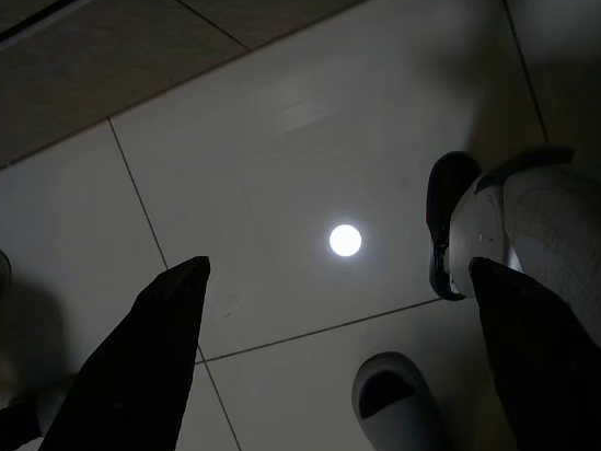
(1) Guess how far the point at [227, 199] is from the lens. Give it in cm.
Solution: 61.2 cm
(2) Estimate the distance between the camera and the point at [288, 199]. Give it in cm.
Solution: 59.5 cm
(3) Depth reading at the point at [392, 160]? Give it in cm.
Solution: 55.8 cm
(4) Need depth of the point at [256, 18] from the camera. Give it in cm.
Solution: 45.2 cm
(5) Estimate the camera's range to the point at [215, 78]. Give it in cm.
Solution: 55.5 cm
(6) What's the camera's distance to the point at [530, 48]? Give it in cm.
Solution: 52.8 cm
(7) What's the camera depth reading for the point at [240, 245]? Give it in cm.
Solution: 63.1 cm
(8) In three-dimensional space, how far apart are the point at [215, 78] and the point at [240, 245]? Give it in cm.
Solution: 23.4 cm
